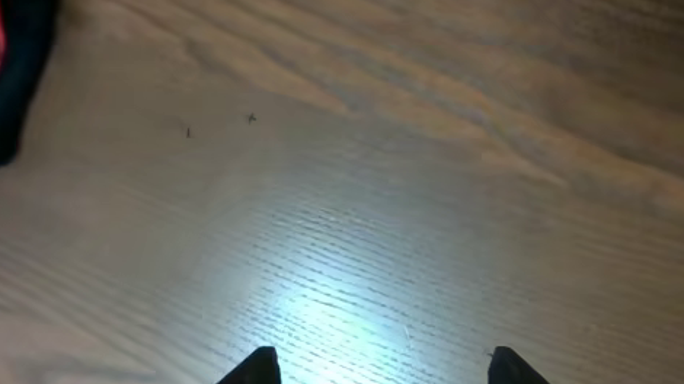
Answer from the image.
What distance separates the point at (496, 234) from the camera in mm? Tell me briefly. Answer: Depth: 224 mm.
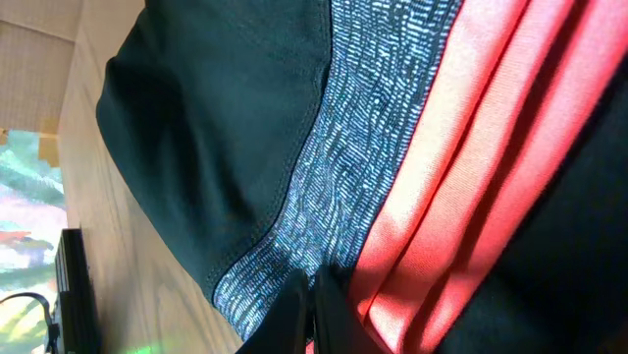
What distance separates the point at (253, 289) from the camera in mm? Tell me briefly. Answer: Depth: 112 mm.
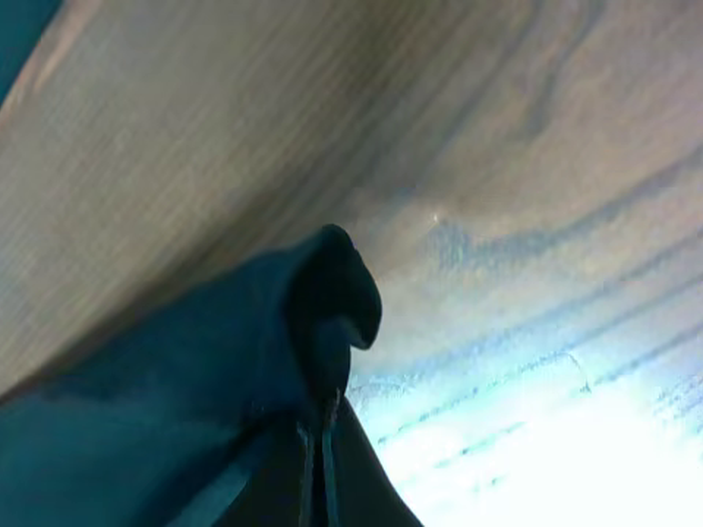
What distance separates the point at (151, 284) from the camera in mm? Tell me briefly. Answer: Depth: 218 mm.
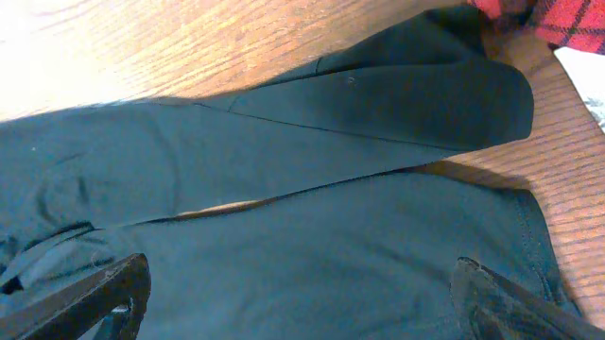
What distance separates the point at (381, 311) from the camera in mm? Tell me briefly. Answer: Depth: 198 mm.
